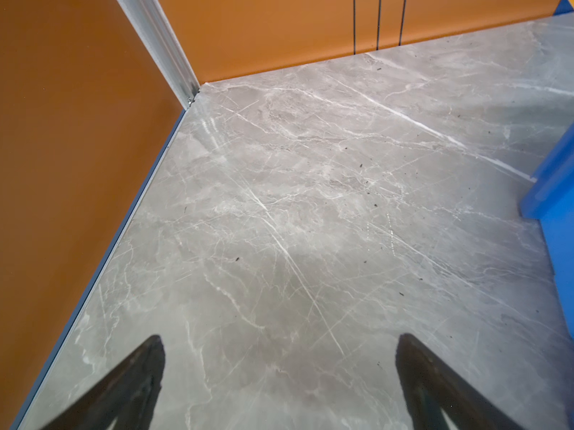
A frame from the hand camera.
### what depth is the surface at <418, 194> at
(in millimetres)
234 millimetres

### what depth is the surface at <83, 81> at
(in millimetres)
313 millimetres

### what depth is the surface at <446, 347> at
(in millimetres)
169 millimetres

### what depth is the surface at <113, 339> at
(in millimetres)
234 millimetres

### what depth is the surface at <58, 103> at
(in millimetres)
286 millimetres

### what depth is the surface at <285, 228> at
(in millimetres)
252 millimetres

